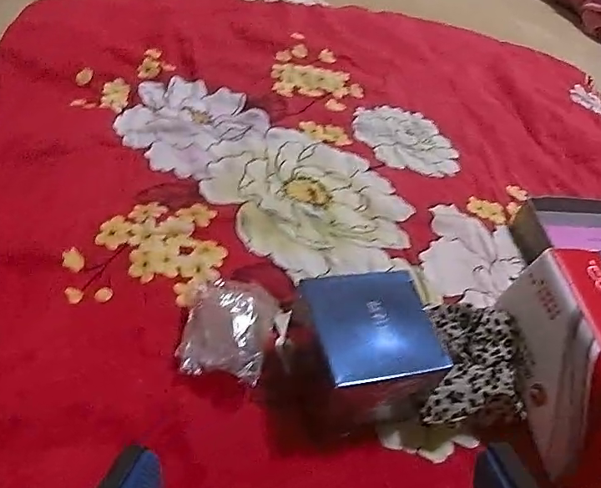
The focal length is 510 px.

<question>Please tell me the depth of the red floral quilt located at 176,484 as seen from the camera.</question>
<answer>Approximately 26 cm</answer>
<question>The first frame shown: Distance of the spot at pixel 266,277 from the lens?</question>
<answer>Approximately 36 cm</answer>
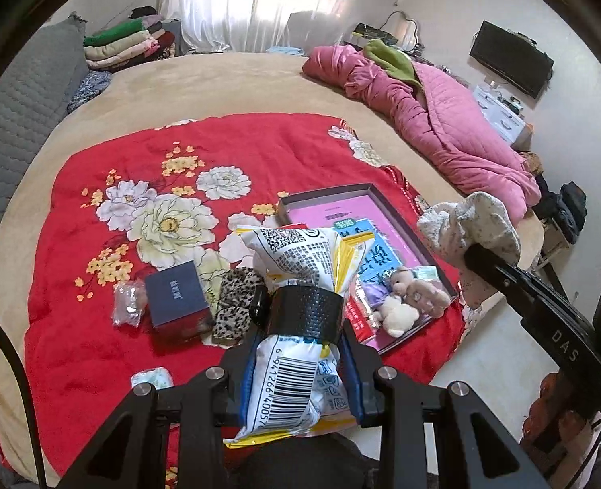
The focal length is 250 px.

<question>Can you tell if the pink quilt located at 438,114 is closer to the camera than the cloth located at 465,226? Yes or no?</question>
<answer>No</answer>
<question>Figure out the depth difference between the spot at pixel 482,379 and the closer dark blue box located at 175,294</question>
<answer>Approximately 52 cm</answer>
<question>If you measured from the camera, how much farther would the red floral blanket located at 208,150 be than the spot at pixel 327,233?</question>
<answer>Approximately 42 cm</answer>
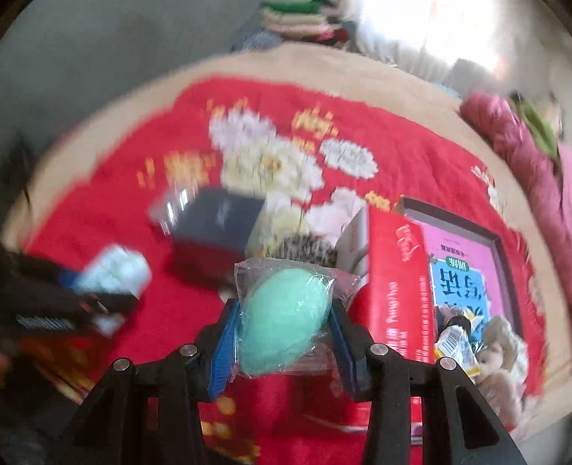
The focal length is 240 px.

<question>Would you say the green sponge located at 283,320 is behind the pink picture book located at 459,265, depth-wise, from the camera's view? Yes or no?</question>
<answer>No</answer>
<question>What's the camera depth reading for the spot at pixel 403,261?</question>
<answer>Approximately 17 cm</answer>
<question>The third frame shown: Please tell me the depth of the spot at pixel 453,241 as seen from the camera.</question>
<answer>Approximately 30 cm</answer>
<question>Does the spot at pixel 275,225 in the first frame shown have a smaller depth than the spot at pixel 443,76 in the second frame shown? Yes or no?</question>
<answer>Yes</answer>
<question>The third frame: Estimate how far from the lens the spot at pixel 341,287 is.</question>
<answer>Approximately 12 cm</answer>
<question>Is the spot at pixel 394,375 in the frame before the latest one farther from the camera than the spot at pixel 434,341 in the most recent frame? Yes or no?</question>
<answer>No</answer>
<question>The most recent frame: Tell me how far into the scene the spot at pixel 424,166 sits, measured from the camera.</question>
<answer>Approximately 42 cm</answer>
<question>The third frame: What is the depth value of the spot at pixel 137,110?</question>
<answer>Approximately 47 cm</answer>
